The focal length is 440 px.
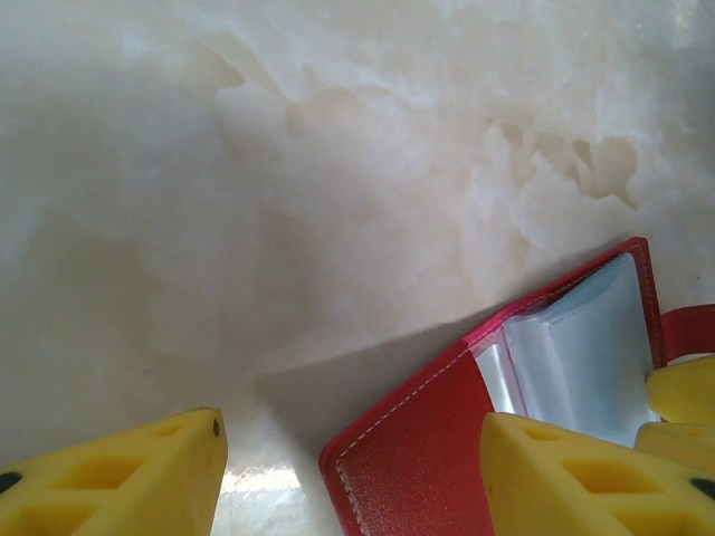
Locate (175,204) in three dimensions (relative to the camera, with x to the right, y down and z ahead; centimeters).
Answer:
(-4.0, -1.5, 10.1)

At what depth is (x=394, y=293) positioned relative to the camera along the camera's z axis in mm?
129

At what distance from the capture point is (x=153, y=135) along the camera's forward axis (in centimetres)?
9.8

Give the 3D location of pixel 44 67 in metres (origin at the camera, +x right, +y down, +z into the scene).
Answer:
(-0.062, -0.041, 0.088)

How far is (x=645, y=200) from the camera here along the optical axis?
18.3cm

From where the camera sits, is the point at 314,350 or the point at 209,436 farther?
the point at 314,350

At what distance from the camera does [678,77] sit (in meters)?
0.190

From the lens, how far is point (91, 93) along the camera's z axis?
0.092 meters

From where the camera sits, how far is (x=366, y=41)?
0.397ft

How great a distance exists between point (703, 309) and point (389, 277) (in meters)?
0.150

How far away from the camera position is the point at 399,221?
128mm

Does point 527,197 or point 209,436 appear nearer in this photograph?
point 209,436

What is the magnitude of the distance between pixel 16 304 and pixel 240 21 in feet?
0.264

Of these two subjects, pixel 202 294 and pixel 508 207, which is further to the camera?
pixel 508 207

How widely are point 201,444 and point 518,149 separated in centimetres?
13.1

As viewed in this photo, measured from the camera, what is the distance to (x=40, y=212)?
8.9 centimetres

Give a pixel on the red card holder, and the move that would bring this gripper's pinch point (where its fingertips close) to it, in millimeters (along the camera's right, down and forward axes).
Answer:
(415,447), offset (17, 15, 30)

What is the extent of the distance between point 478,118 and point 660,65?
0.352 feet
